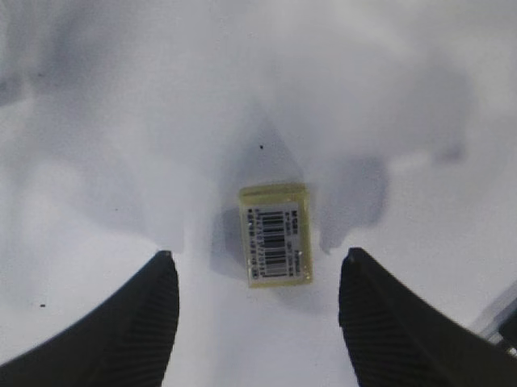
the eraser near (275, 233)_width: 2cm
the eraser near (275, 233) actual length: 3cm
